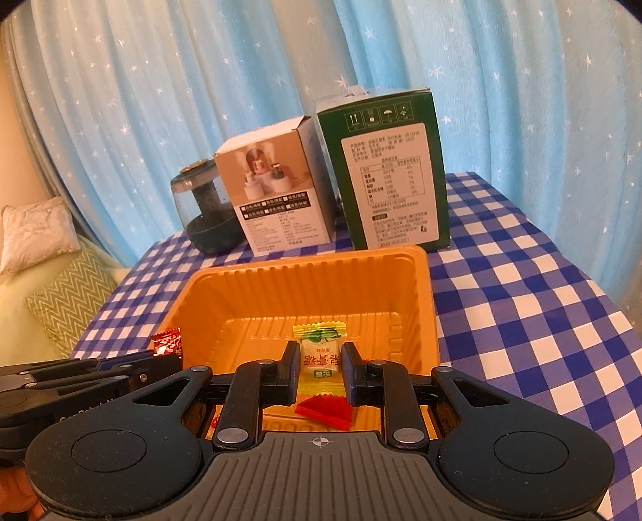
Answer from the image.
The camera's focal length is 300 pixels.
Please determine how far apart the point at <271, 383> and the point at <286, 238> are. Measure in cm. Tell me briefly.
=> My estimate is 38.9 cm.
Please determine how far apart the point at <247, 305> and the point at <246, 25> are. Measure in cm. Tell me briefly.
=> My estimate is 66.9 cm.
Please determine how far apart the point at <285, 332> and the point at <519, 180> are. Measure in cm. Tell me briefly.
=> My estimate is 62.7 cm.
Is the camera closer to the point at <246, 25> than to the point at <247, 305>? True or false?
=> False.
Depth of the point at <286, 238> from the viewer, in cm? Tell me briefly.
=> 46.6 cm or so.
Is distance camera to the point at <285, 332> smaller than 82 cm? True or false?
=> True.
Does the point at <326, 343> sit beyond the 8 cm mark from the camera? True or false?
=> True.
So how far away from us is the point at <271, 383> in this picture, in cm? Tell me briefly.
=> 9.0 cm or so.
